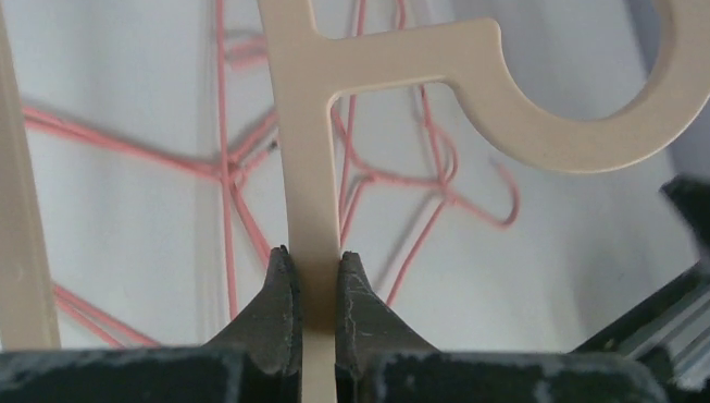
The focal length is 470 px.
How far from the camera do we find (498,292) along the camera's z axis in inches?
17.51

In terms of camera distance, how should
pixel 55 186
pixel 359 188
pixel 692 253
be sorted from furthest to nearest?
1. pixel 692 253
2. pixel 359 188
3. pixel 55 186

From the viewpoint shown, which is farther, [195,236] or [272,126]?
[272,126]

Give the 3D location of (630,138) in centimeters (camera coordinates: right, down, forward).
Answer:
(7.6, -1.7, 13.2)

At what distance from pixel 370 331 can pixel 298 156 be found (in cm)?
5.6

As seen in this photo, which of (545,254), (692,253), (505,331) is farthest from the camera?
(692,253)

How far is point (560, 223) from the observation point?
1.677 ft

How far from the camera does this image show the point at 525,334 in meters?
0.456

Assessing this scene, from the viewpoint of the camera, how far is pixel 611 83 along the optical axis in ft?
2.019

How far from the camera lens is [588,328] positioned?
512 millimetres

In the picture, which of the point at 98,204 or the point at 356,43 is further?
the point at 98,204

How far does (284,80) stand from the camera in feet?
0.400

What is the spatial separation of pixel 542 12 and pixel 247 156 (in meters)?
0.416

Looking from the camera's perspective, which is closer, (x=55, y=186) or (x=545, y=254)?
(x=55, y=186)

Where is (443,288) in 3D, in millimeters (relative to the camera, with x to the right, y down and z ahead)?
(75, 75, 408)

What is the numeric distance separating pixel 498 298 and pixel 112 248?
1.095 feet

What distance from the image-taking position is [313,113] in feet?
0.405

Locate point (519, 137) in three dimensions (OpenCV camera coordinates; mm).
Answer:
(44, -17, 130)

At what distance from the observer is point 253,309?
0.095 meters

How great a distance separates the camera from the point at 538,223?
19.35 inches

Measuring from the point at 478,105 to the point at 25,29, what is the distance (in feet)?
0.905

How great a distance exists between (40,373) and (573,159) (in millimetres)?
131

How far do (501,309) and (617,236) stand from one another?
22.0cm
